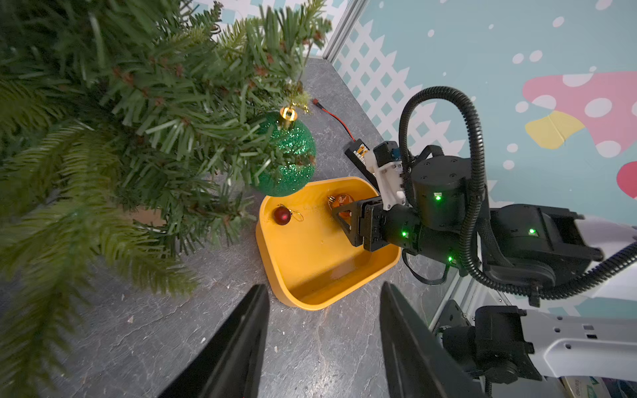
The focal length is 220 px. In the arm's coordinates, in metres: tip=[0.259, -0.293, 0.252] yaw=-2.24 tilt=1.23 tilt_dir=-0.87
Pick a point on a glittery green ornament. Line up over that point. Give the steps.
Glittery green ornament: pixel (289, 155)
Where the gripper would land: (216, 368)
Error right in the picture ≈ -0.028 m (measured in the arm's xy plane; from this camera angle, the point appears right of the landing spot)
Error up in the picture ≈ 0.067 m
Picture right, in the arm's axes = (cos(yaw), sin(yaw)) = (cos(-2.24), sin(-2.24)) = (-0.620, -0.784)
Picture up, in the arm's axes = (-sin(yaw), cos(yaw)) = (0.784, -0.620)
Move = error right × picture right + error up × picture up = -0.028 × (-0.620, -0.784) + 0.067 × (0.784, -0.620) = (0.070, -0.020) m
New position = tip + move = (0.259, -0.293) + (0.070, -0.020) = (0.329, -0.313) m
Length of the move = √(0.070² + (-0.020)²) = 0.073 m
Lined up before moving (within 0.02 m)? 0.073 ≥ 0.02, so no
